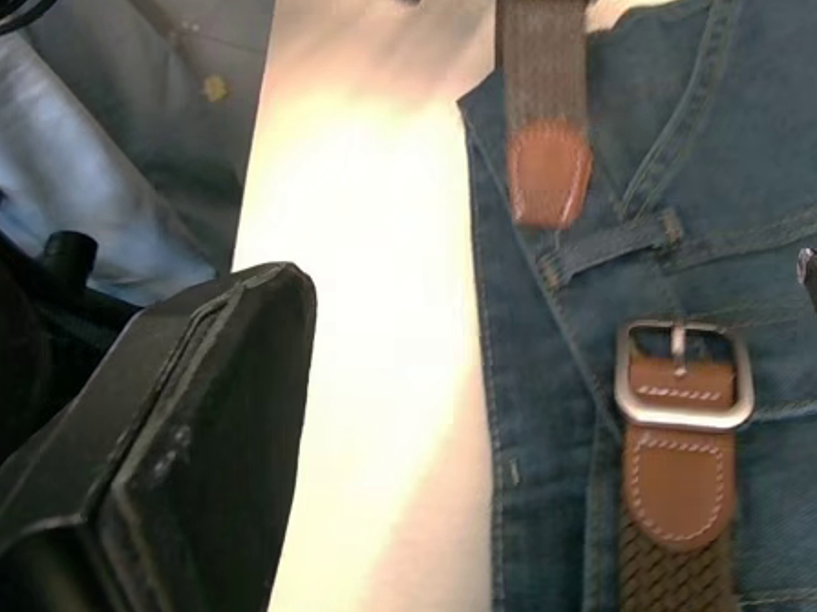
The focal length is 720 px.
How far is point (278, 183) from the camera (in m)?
0.37
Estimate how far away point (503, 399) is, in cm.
25.5
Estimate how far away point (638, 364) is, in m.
0.23
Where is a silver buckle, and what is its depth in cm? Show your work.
Position in the image: (640, 410)
Endpoints: (617, 370), (752, 379)
Span in the image = √((752 − 617)² + (379 − 370)²) = 135 px
True span ≈ 4.1 cm
Depth = focal length × true span / span in the image = 720 × 4.1 / 135 = 21.9 cm
